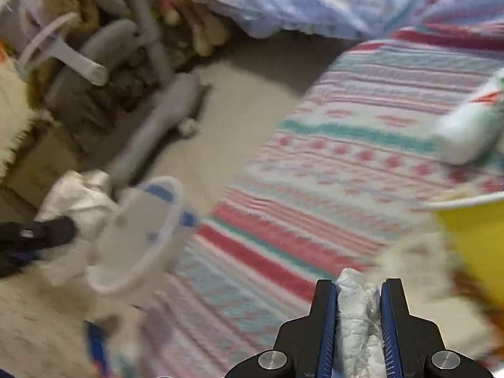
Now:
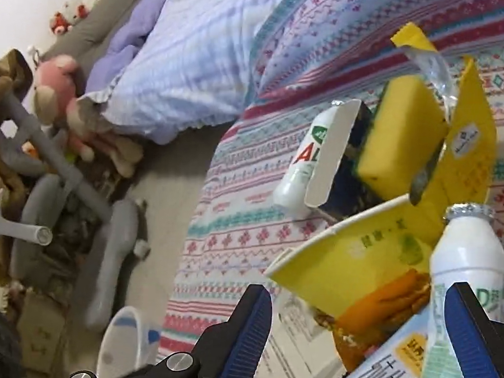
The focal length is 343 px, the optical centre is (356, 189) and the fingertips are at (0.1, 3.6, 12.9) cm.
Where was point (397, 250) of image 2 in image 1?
out of view
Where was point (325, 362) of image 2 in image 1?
[456, 336]
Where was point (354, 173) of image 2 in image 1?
out of view
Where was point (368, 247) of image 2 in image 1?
out of view
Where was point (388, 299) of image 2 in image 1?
out of view
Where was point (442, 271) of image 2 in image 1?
out of view
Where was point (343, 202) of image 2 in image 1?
out of view
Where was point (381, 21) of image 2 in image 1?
out of view
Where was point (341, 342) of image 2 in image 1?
out of view
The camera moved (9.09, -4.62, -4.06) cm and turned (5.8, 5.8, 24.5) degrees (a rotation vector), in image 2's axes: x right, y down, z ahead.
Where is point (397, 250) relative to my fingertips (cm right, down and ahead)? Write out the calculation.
Same point in image 1: out of view, so can't triangulate
Estimated depth ≈ 19.5 cm
Right of the camera = (x − centre x) × depth ÷ focal length = (397 − 356) × 19.5 ÷ 343 = 2.3 cm
Down from the camera = (y − centre y) × depth ÷ focal length = (250 − 189) × 19.5 ÷ 343 = 3.5 cm
From the fingertips = (right, down, depth) − fingertips = (2.3, 3.5, 19.5) − (0.1, 3.6, 12.9) = (2.2, -0.1, 6.6) cm
Between the fingers? no
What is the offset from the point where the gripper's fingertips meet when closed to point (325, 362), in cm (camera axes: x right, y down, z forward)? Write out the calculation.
Same point in image 1: (456, 336)
Lens distortion: too large to triangulate
Estimated depth ≈ 22.8 cm
Right of the camera ≈ -2.3 cm
Down from the camera ≈ 12.7 cm
From the fingertips = (right, down, depth) − fingertips = (-2.3, 12.7, 22.8) − (0.1, 3.6, 12.9) = (-2.4, 9.1, 9.9) cm
Between the fingers? no
